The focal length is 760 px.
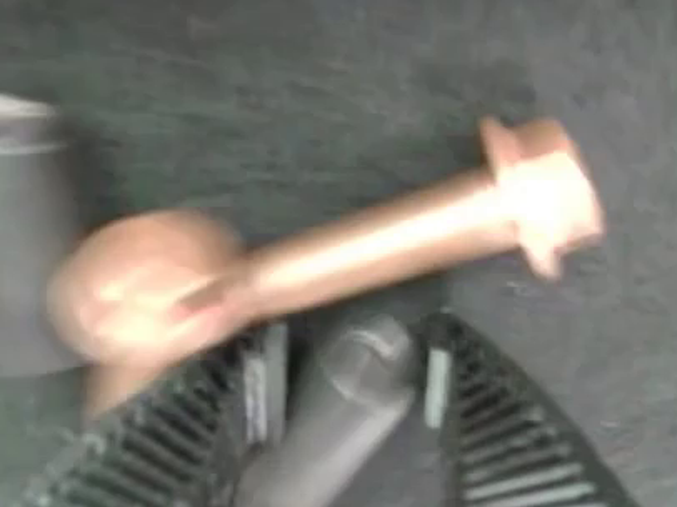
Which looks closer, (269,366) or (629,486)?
(269,366)

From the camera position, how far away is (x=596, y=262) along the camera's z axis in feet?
0.405

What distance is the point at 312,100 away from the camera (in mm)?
107

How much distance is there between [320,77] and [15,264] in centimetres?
5.0

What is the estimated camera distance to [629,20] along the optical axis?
0.102 meters

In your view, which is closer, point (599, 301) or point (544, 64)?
point (544, 64)

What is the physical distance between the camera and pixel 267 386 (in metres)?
0.119

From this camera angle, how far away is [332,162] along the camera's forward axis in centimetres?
11.3

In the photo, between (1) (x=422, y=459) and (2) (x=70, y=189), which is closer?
(2) (x=70, y=189)

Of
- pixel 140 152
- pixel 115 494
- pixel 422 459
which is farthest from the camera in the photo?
pixel 422 459

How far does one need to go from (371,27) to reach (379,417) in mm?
61

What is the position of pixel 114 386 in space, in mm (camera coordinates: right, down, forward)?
(-35, 20, 117)

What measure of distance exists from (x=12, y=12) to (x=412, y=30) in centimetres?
5.4

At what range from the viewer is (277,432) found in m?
0.125

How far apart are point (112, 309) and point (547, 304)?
70 millimetres

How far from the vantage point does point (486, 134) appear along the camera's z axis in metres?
0.107

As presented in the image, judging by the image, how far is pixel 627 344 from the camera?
0.133 meters

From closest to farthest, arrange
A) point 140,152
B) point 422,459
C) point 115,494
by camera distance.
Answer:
point 115,494
point 140,152
point 422,459

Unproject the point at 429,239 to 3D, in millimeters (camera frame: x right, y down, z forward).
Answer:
(13, -2, 106)

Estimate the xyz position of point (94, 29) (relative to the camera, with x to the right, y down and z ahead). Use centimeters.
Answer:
(-3.3, -3.1, 10.1)

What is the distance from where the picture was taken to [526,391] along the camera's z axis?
108 mm

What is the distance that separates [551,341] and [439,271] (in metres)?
0.025

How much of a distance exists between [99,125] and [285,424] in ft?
0.185
